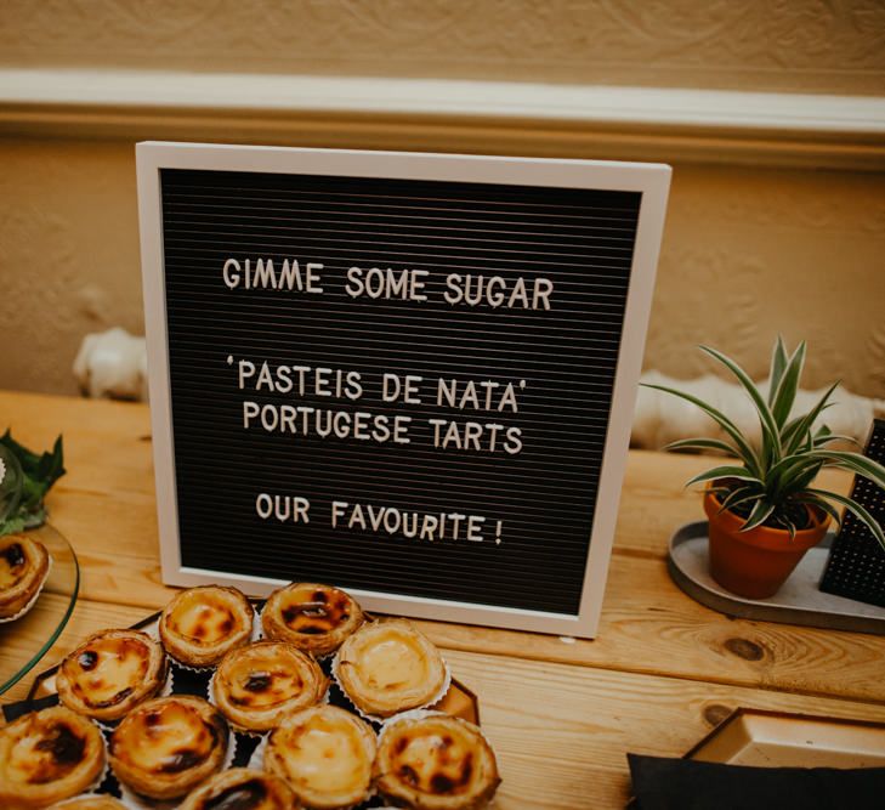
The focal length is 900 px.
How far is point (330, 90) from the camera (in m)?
0.854
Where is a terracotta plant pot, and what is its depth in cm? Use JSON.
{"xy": [755, 551], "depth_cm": 62.7}
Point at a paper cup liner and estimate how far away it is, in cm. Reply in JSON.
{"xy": [413, 708], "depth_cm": 52.5}
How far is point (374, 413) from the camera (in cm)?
59.4
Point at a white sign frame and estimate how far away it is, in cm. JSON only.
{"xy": [409, 171], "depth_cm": 54.1}
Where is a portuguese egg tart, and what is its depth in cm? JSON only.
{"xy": [169, 746], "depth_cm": 48.8}
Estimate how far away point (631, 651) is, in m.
0.613
